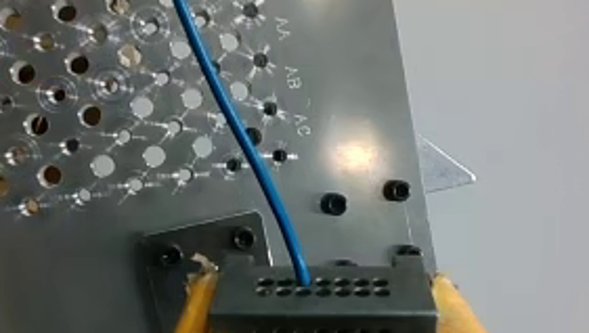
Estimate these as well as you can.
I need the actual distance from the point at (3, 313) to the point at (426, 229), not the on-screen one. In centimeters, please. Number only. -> 17.8
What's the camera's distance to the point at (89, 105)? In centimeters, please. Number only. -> 25.0
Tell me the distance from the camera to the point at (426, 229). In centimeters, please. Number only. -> 27.9
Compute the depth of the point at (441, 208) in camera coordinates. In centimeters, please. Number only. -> 30.8
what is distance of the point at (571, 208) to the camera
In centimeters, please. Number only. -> 32.6
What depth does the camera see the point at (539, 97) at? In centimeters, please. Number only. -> 31.7
